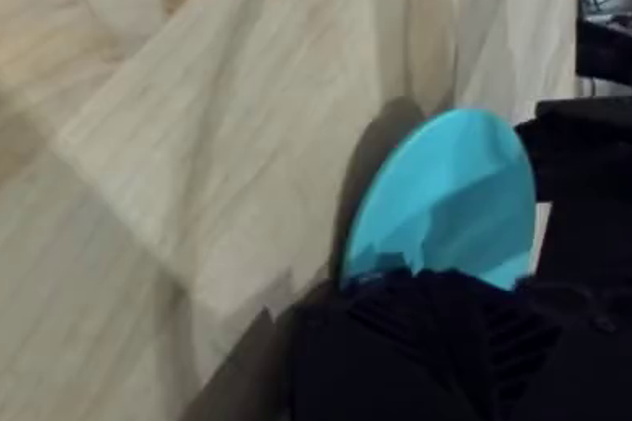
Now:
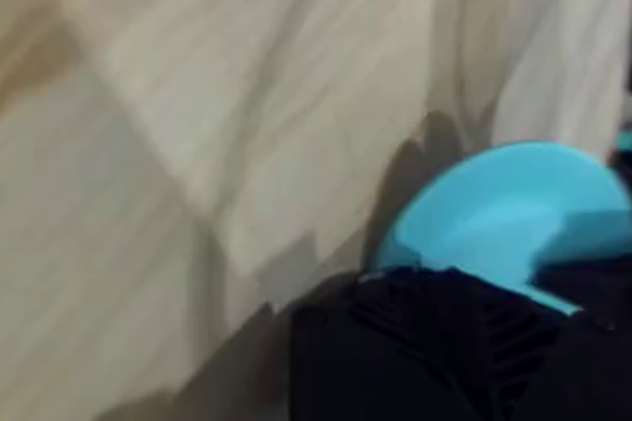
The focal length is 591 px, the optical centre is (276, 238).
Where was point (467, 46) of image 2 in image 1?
[416, 73]
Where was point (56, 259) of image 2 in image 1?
[0, 396]
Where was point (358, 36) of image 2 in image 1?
[303, 89]
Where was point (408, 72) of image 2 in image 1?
[360, 112]
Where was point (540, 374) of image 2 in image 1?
on the gripper
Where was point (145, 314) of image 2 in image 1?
out of view
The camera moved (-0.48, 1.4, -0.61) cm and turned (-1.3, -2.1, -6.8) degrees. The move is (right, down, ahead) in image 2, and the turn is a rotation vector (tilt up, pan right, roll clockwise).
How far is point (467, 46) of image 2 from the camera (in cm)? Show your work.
Match in image 1: (416, 73)
Lens distortion: small
Corrected for the turn = (416, 73) rotated by (1.3, 2.1, 6.8) degrees = (460, 76)
Shift in y = 76 - 46 = 30 px
Pixels from centre = 76 - 238 = -162 px
Depth = (focal length · move down - pixels from centre · move ahead) / shift = (591 · 1.4 - (-162) · (-0.61)) / 30 = (827.4 - 98.82) / 30 = 728.58 / 30 = 24.3 cm
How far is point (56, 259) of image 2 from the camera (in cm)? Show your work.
Match in image 1: (0, 396)
Lens distortion: small
Corrected for the turn = (0, 396) rotated by (1.3, 2.1, 6.8) degrees = (12, 348)
Shift in y = 348 - 259 = 89 px
Pixels from centre = 348 - 238 = 110 px
Depth = (focal length · move down - pixels from centre · move ahead) / shift = (591 · 1.4 - 110 · (-0.61)) / 89 = (827.4 - (-67.1)) / 89 = 894.5 / 89 = 10.1 cm
